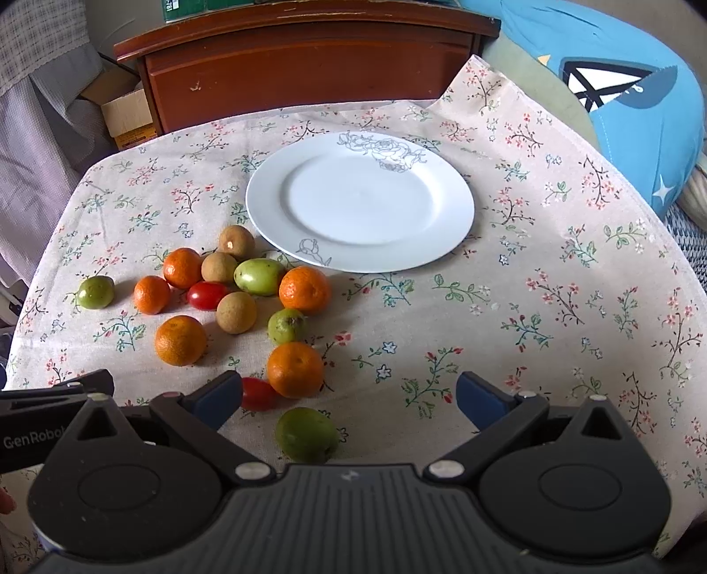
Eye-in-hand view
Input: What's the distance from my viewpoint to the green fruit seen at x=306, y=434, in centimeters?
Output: 15.0 cm
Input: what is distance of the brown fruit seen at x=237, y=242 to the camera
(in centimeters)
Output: 22.9 cm
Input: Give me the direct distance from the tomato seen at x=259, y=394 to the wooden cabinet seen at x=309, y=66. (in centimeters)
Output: 37.8 cm
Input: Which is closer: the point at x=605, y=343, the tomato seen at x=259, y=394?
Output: the tomato seen at x=259, y=394
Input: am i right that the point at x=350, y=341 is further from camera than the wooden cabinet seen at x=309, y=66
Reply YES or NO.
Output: NO
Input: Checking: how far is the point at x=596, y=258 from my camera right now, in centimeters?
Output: 24.5 cm
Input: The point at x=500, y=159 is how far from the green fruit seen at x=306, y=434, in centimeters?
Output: 35.6 cm
